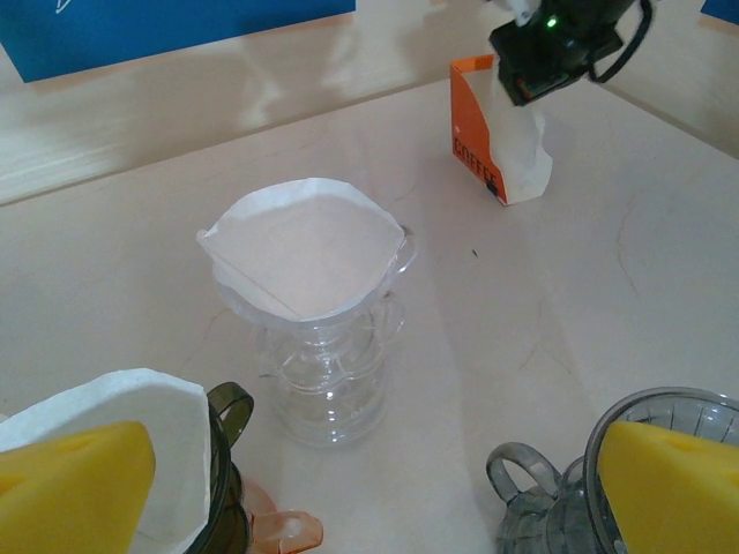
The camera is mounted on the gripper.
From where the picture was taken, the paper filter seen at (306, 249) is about 26.0 cm away.
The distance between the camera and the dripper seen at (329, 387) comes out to 31.1 cm.
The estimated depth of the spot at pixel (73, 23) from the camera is 48.0 cm.
